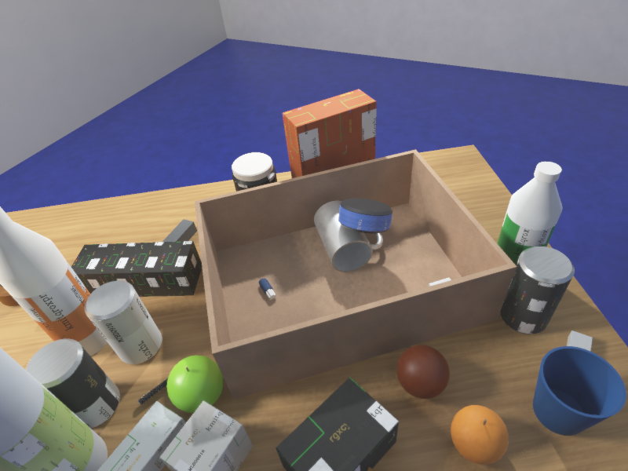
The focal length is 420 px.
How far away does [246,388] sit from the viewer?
57.0 cm

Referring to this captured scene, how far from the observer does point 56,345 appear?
0.52m

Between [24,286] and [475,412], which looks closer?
[475,412]

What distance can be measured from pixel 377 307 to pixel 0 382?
0.39 m

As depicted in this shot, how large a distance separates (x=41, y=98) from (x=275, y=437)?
8.654 feet

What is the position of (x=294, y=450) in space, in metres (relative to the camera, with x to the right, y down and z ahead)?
(-0.021, 0.236, 0.466)

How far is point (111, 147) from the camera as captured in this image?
246.8 centimetres

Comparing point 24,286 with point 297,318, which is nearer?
point 24,286

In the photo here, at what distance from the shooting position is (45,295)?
0.55 metres

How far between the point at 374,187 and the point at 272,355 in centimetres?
38.7

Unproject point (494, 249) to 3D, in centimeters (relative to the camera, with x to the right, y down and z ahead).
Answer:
(24.7, 1.9, 58.0)

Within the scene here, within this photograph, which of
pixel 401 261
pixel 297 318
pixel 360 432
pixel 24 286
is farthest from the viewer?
pixel 401 261

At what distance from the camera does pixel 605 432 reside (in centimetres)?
51.1

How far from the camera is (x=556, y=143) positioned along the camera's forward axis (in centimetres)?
212.9

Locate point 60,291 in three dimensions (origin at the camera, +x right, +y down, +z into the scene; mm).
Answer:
(-338, 75, 563)

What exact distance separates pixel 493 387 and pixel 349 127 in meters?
0.47

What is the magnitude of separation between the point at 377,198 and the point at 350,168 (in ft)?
0.33

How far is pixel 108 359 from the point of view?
2.103 ft

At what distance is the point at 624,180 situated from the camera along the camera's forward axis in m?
1.88

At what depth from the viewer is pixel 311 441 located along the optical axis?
1.547ft

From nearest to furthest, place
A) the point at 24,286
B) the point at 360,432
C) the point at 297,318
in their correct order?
the point at 360,432, the point at 24,286, the point at 297,318

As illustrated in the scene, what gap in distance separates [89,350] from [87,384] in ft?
0.45

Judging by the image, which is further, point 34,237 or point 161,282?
point 161,282
